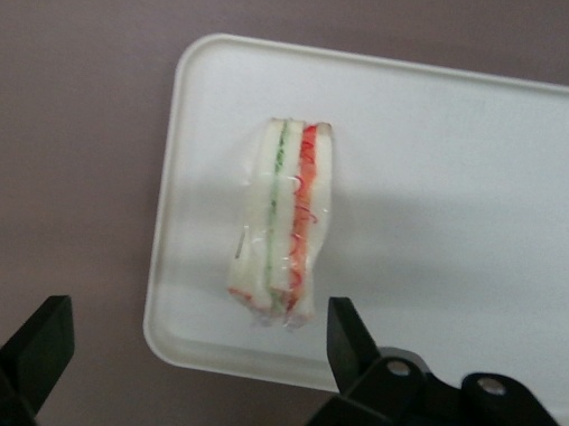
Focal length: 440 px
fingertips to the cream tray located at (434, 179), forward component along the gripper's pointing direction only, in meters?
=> Roughly 0.171 meters.
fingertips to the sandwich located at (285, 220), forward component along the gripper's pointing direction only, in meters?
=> Roughly 0.121 meters.
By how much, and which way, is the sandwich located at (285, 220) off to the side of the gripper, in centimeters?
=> Roughly 4.5 centimeters to the right for the sandwich located at (285, 220).
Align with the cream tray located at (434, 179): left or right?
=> Right, I think.
